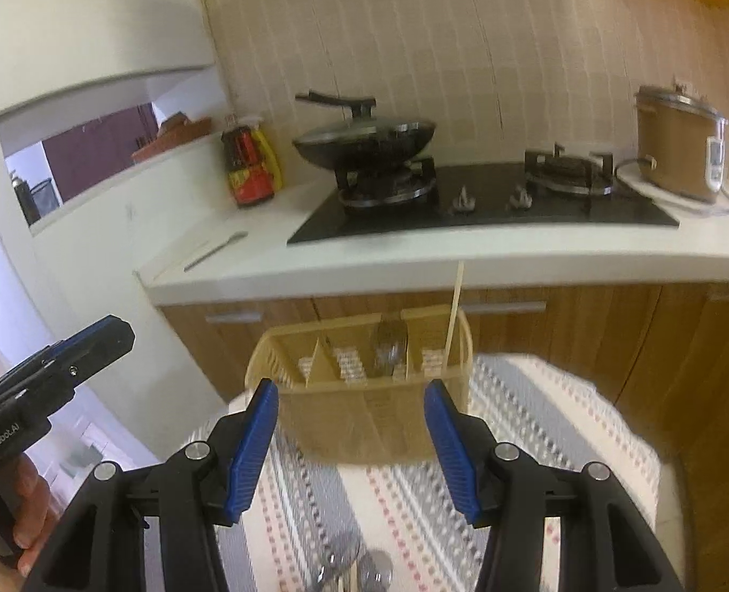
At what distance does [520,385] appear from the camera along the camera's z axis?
0.350 metres

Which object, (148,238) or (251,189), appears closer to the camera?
(148,238)

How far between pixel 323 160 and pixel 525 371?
20.58 inches

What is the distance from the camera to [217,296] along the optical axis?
0.566 m

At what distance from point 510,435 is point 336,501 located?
19.5cm

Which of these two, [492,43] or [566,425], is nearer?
[566,425]

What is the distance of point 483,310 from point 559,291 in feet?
0.394

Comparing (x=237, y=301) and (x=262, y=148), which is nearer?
(x=237, y=301)

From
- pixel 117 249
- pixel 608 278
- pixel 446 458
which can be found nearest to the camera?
pixel 446 458

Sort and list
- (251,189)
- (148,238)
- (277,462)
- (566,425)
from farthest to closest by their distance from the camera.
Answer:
(251,189) → (148,238) → (277,462) → (566,425)

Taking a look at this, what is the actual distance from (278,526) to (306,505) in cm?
4.0

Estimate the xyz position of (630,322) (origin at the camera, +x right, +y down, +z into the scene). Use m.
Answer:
(0.449, 0.039, 0.420)

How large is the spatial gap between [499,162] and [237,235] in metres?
0.682

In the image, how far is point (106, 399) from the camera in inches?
18.98

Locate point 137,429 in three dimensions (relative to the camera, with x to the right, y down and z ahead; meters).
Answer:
(-0.487, 0.284, 0.544)

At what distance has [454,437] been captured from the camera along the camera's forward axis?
0.084 m

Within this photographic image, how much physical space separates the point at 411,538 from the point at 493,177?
686 millimetres

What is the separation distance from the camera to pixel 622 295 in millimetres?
397

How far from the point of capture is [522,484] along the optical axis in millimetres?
61

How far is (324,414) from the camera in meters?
0.265

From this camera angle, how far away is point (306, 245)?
1.815ft

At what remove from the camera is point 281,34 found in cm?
73.6

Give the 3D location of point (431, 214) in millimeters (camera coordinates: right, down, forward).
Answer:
(116, -140, 547)
